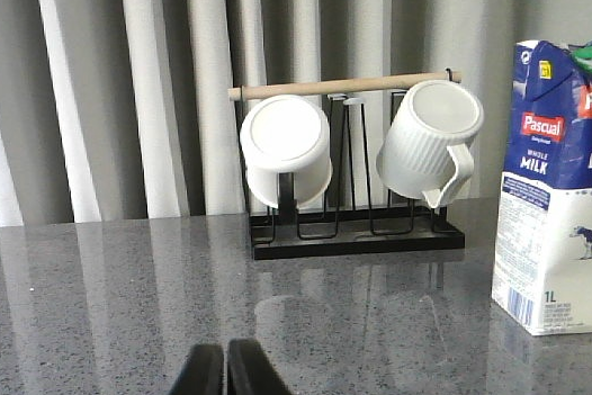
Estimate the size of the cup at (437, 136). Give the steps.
True span ≈ 11.7 cm
Opposite edges: (410, 198), (459, 86)
Span in pixels = √((459 - 410)² + (198 - 86)²) = 122 px
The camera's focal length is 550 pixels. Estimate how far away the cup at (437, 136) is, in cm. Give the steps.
Distance from the camera = focal length × true span / span in pixels = 550 × 11.7 / 122 = 52.7 cm
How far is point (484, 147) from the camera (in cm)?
76.2
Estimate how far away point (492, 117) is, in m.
0.76
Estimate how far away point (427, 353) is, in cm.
38.8
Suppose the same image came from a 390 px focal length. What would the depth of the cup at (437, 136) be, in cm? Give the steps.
Distance from the camera = focal length × true span / span in pixels = 390 × 11.7 / 122 = 37.4 cm
